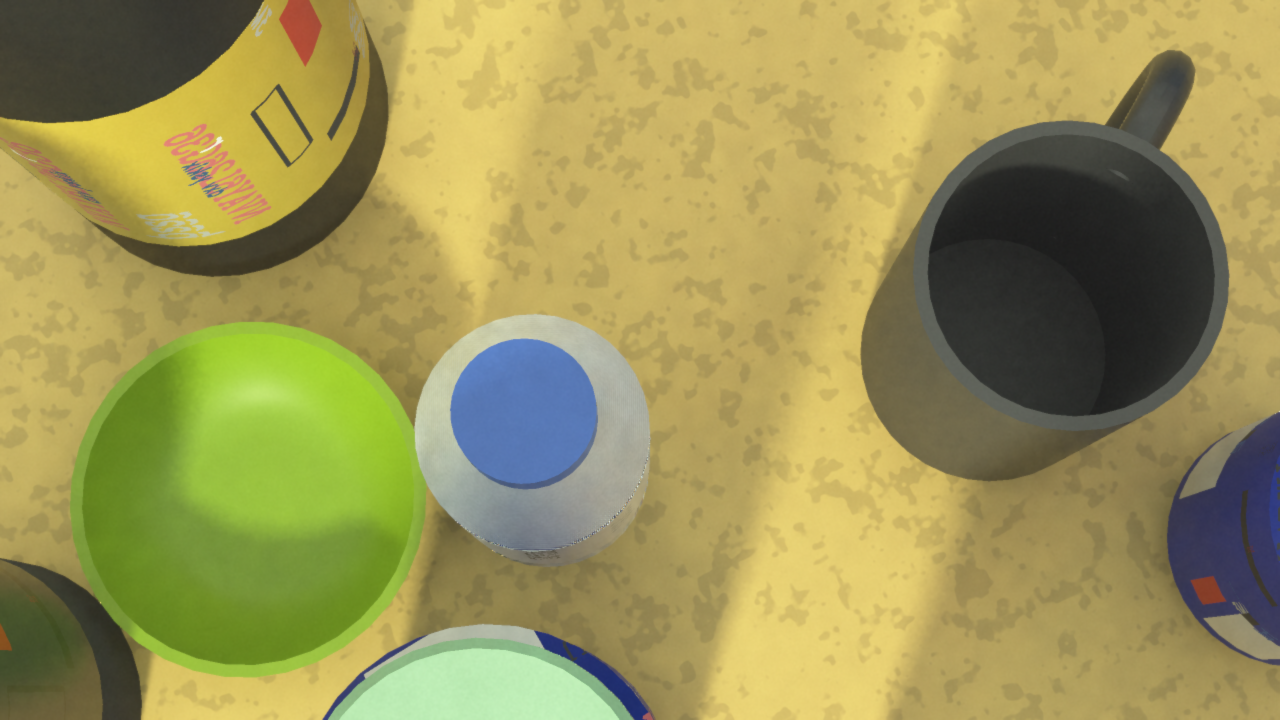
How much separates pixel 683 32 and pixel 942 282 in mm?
95

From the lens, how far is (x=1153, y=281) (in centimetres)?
49.4

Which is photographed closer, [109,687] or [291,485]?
[109,687]

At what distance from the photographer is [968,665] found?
1.781 ft

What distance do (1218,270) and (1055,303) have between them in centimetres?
10.9

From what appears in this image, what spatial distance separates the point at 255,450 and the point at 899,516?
16.5cm

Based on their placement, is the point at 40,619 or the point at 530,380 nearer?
the point at 530,380

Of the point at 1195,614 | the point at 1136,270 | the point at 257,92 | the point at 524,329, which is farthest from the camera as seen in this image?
the point at 1195,614

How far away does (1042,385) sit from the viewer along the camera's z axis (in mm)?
549

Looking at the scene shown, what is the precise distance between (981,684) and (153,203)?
236mm

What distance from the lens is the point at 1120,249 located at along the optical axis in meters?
0.507

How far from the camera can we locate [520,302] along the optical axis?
0.557 meters

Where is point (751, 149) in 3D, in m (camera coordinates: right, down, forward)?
(0.029, -0.055, 0.563)

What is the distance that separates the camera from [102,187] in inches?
18.05

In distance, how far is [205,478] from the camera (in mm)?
546

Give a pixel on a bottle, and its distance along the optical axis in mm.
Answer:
(535,439), 439 mm

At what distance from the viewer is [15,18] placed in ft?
1.133

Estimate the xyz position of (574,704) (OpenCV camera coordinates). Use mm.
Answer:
(-12, 64, 399)
